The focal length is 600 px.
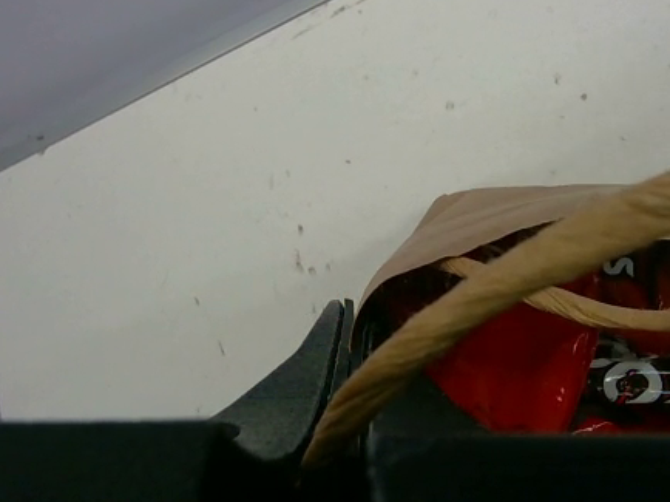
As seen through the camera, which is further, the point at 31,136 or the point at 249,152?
the point at 31,136

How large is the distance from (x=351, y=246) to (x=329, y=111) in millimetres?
128

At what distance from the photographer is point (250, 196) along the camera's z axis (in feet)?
1.751

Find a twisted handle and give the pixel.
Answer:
(624, 215)

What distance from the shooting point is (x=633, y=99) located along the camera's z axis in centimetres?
45.3

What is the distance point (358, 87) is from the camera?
0.533 m

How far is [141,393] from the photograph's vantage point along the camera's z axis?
1.677ft

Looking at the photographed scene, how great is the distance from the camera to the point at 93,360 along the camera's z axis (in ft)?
1.754

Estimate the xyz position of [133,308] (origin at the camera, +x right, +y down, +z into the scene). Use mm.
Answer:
(-173, 49, 537)

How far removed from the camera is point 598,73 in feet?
1.537

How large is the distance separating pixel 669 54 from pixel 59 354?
571 mm

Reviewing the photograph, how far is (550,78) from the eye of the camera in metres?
0.480

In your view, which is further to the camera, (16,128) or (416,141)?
(16,128)

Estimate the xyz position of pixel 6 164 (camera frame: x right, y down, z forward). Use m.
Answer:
(-0.333, -0.088, 0.638)

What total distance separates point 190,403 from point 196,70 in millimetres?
315

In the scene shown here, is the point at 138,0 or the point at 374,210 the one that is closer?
the point at 374,210

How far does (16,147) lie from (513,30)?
505 mm

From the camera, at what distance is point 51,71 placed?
0.592 m
